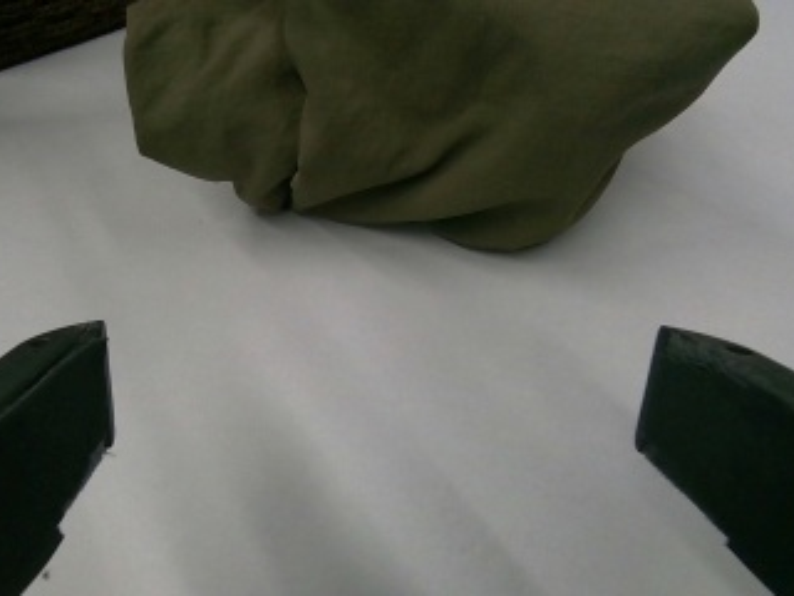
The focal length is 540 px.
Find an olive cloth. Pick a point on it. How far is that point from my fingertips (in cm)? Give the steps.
Where the fingertips would meet: pixel (362, 329), depth ≈ 11.2 cm
Olive cloth: pixel (440, 112), depth ≈ 15.2 cm
Forward = object depth - fingertip depth = 15.2 - 11.2 = 4.0 cm
Right of the fingertips ≈ 2.5 cm
Down from the fingertips ≈ -5.9 cm
Straight-line distance = √(forward² + right² + down²) = √(4.0² + 2.5² + (-5.9)²) = 7.6 cm
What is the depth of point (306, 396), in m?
0.164
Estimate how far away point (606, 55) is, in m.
0.129
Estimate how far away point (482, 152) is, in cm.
15.3
